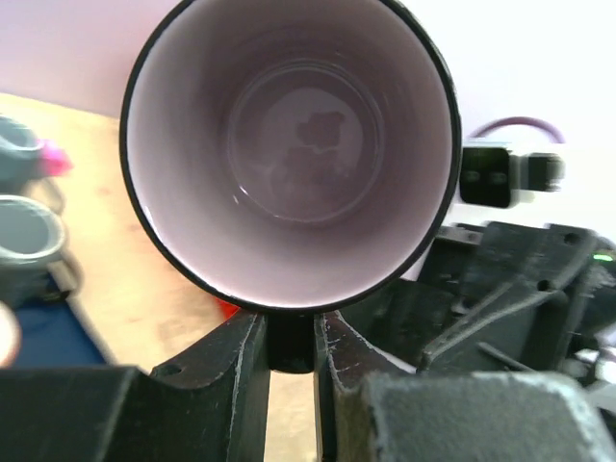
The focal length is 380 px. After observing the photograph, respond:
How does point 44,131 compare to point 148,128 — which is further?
point 44,131

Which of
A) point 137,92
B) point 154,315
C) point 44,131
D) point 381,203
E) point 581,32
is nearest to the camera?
point 137,92

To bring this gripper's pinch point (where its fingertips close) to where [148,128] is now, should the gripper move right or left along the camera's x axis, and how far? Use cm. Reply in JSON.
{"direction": "left", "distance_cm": 3.7}

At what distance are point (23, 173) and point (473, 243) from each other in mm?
413

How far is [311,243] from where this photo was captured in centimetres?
12.7

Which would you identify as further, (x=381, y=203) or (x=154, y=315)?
(x=154, y=315)

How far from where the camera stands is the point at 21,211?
1.148 ft

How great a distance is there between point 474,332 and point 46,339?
418 mm

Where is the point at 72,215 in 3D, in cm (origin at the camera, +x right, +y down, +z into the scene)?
(-32.6, -2.6, 50.2)

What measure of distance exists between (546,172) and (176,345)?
469 millimetres

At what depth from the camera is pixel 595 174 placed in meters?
0.661

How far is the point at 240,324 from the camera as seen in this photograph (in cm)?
10.2

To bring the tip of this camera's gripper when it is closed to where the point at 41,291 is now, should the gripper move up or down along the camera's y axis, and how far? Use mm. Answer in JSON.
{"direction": "down", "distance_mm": 36}

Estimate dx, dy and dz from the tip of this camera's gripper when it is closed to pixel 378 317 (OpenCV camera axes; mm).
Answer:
(51, 30, 98)

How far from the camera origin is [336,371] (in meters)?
0.072

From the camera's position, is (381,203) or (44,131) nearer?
(381,203)

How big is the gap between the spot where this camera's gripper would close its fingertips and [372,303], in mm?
104

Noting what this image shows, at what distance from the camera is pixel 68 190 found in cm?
52.2

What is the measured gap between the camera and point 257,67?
11.3 centimetres

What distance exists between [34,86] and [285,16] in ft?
2.109

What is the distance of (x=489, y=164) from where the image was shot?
0.242 metres

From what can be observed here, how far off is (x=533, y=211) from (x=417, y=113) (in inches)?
28.46

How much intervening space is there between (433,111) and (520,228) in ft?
0.496

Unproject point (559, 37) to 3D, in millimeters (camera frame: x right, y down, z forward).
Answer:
(433, -347, 654)

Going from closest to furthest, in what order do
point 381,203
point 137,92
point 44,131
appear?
point 137,92 → point 381,203 → point 44,131

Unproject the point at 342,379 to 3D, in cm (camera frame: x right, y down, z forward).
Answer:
(0.5, 2.5, 6.4)

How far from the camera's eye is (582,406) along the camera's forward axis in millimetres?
32
